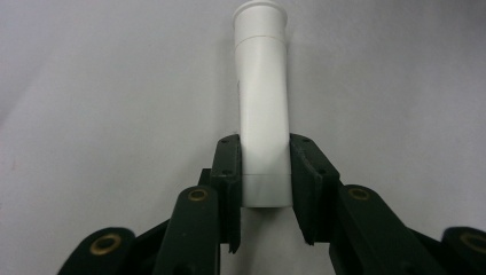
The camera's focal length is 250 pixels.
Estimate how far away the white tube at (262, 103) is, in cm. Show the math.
Real span ≈ 1.6 cm
Edge pixels: (240, 104), (287, 103)
Apparent span = √((287 - 240)² + (104 - 103)²) = 47 px
Distance from the camera = focal length · real span / apparent span = 250 · 1.6 / 47 = 8.5 cm
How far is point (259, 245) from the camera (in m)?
0.106
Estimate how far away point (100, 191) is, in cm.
11.2
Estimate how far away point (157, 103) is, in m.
0.126
